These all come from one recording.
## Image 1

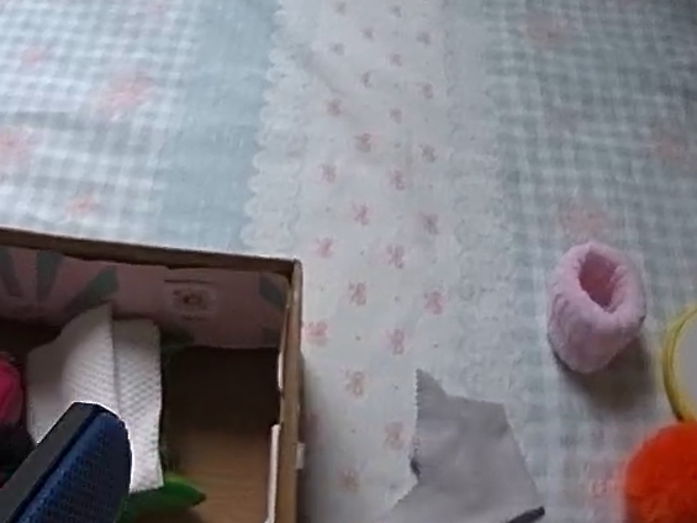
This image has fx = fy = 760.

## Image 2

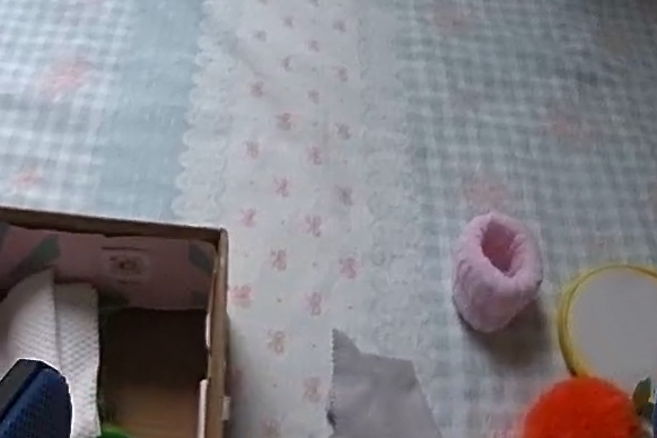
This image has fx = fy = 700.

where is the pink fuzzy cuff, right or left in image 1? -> right
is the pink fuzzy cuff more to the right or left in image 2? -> right
